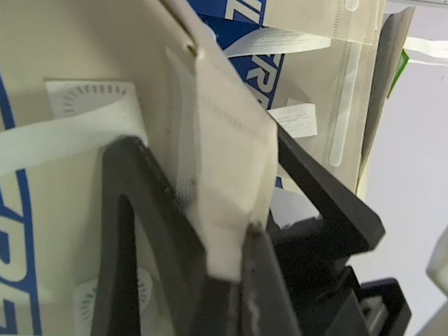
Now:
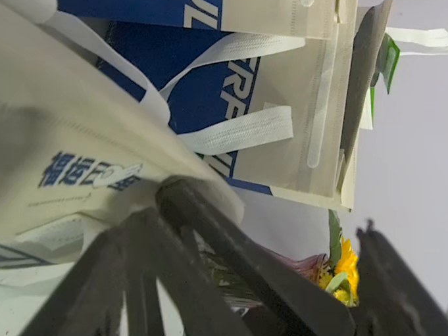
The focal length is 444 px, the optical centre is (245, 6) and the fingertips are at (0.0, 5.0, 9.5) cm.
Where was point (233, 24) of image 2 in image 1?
[275, 21]
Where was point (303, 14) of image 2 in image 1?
[347, 17]
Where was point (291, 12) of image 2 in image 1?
[334, 15]
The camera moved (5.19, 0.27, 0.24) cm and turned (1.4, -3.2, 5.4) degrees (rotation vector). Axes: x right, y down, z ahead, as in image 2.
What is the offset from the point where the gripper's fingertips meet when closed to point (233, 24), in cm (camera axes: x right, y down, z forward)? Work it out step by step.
In image 1: (275, 21)
Lens distortion: small
Without the rotation = (275, 21) rotated by (-1.4, 3.2, -5.4) degrees = (302, 28)
Disparity in x = 302 - 233 = 69 px
Pixels from centre = 302 - 245 = 57 px
Depth = (focal length * move right - pixels from centre * move ahead) / disparity = (444 * 5.19 - 57 * 0.24) / 69 = (2304.36 - 13.68) / 69 = 2290.68 / 69 = 33.2 cm
Right of the camera = (x - centre x) * depth / focal length = (233 - 245) * 33.2 / 444 = -0.9 cm
Down from the camera = (y - centre y) * depth / focal length = (24 - 6) * 33.2 / 444 = 1.3 cm
Offset = (right, down, depth) - fingertips = (-0.9, 1.3, 33.2) - (0.0, 5.0, 9.5) = (-0.9, -3.7, 23.7) cm
Between the fingers? no
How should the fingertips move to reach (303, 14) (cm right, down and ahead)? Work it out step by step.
In image 1: (347, 17)
Lens distortion: small
Without the rotation = (347, 17) rotated by (-1.4, 3.2, -5.4) degrees = (375, 17)
Disparity in x = 375 - 303 = 72 px
Pixels from centre = 375 - 245 = 130 px
Depth = (focal length * move right - pixels from centre * move ahead) / disparity = (444 * 5.19 - 130 * 0.24) / 72 = (2304.36 - 31.2) / 72 = 2273.16 / 72 = 31.6 cm
Right of the camera = (x - centre x) * depth / focal length = (303 - 245) * 31.6 / 444 = 4.1 cm
Down from the camera = (y - centre y) * depth / focal length = (14 - 6) * 31.6 / 444 = 0.6 cm
Offset = (right, down, depth) - fingertips = (4.1, 0.6, 31.6) - (0.0, 5.0, 9.5) = (4.1, -4.4, 22.1) cm
Between the fingers? no
